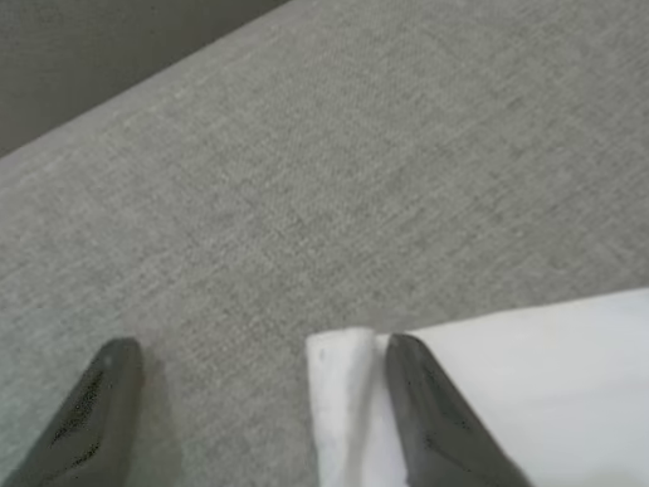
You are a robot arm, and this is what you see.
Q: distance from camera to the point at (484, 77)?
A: Roughly 12.9 centimetres.
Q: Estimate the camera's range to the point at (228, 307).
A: 10.3 centimetres.
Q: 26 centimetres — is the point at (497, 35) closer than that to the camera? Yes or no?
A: yes
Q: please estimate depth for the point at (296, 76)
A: About 12.5 centimetres from the camera.
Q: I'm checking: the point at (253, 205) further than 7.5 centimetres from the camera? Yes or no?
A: yes
